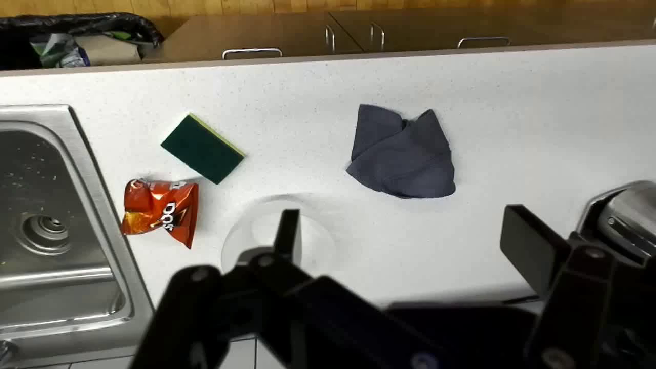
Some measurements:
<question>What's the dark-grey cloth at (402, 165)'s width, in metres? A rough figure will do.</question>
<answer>Just about 0.17 m.</answer>
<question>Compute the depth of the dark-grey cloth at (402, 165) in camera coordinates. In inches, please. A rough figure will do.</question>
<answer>Depth: 25 in.</answer>
